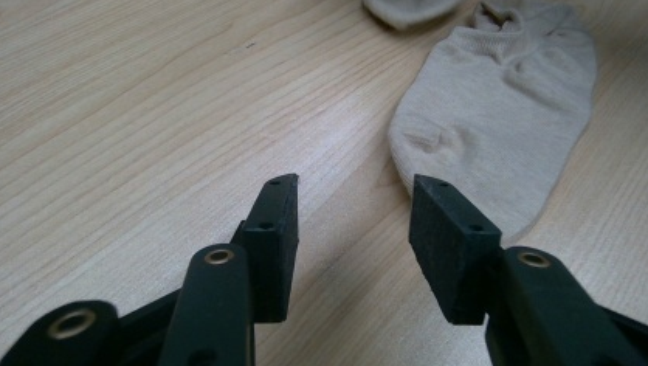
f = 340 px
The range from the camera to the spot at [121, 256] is 5 inches.
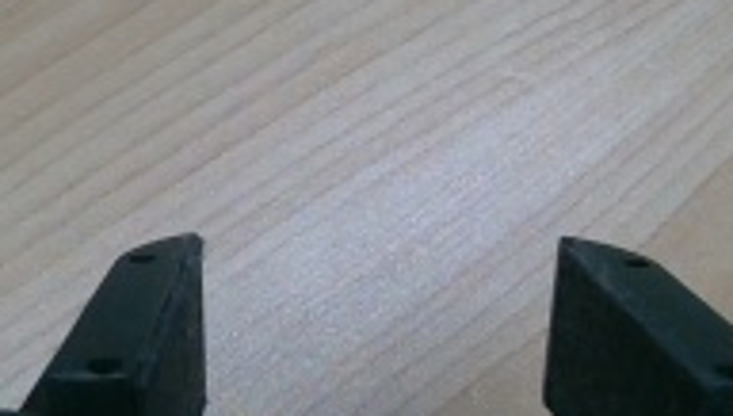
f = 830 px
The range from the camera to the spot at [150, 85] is 7 inches.
